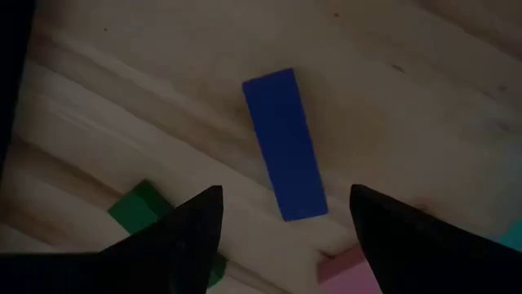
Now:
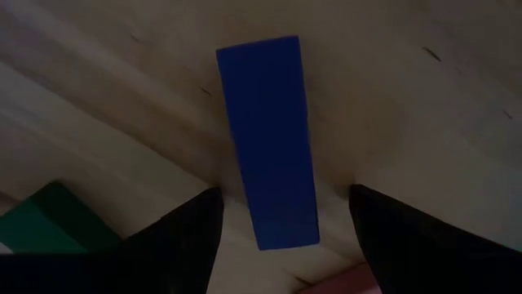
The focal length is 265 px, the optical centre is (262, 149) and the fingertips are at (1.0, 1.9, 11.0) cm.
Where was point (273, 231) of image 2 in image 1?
[293, 206]
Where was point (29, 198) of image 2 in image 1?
[129, 192]
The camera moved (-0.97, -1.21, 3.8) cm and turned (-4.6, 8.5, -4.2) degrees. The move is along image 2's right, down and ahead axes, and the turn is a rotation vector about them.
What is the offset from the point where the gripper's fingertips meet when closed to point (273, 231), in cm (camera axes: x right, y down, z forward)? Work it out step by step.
In image 1: (293, 206)
Lens distortion: small
Corrected for the turn = (293, 206) rotated by (4.6, -8.5, 4.2) degrees = (250, 184)
Parallax in y = 184 - 231 = -47 px
Pixels from centre = 184 - 149 = 35 px
Depth = (focal length * move down - pixels from centre * move ahead) / parallax = (265 * (-1.21) - 35 * 3.8) / (-47) = (-320.65 - 133) / (-47) = -453.65 / (-47) = 9.7 cm
Right of the camera = (x - centre x) * depth / focal length = (273 - 262) * 9.7 / 265 = 0.4 cm
Down from the camera = (y - centre y) * depth / focal length = (231 - 149) * 9.7 / 265 = 3.0 cm
From the fingertips = (right, down, depth) - fingertips = (0.4, 3.0, 9.7) - (1.0, 1.9, 11.0) = (-0.6, 1.1, -1.3) cm
Between the fingers? yes
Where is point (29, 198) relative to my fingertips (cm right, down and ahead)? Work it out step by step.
In image 1: (129, 192)
Lens distortion: small
Corrected for the turn = (129, 192) rotated by (4.6, -8.5, 4.2) degrees = (75, 161)
Parallax in x = 75 - 29 = 46 px
Pixels from centre = 75 - 262 = -187 px
Depth = (focal length * move right - pixels from centre * move ahead) / parallax = (265 * (-0.97) - (-187) * 3.8) / 46 = (-257.05 - (-710.6)) / 46 = 453.55 / 46 = 9.9 cm
Right of the camera = (x - centre x) * depth / focal length = (29 - 262) * 9.9 / 265 = -8.7 cm
Down from the camera = (y - centre y) * depth / focal length = (198 - 149) * 9.9 / 265 = 1.8 cm
From the fingertips = (right, down, depth) - fingertips = (-8.7, 1.8, 9.9) - (1.0, 1.9, 11.0) = (-9.7, -0.1, -1.1) cm
Between the fingers? no
